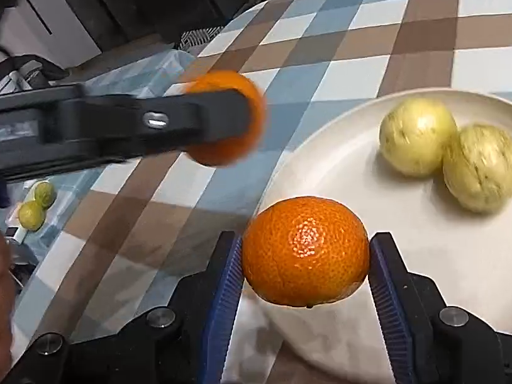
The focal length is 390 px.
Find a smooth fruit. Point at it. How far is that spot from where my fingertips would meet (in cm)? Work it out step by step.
Where the fingertips would meet: at (308, 257), depth ≈ 12.9 cm
Smooth fruit: at (306, 250), depth ≈ 10.5 cm
Ahead = object depth - fingertip depth = 10.5 - 12.9 = -2.4 cm
Right of the fingertips ≈ -0.1 cm
Down from the fingertips ≈ -0.9 cm
Distance = sqrt(ahead^2 + right^2 + down^2) = sqrt((-2.4)^2 + (-0.1)^2 + (-0.9)^2) = 2.6 cm
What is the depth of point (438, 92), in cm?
26.4
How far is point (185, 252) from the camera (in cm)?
28.9
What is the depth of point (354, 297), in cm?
20.7
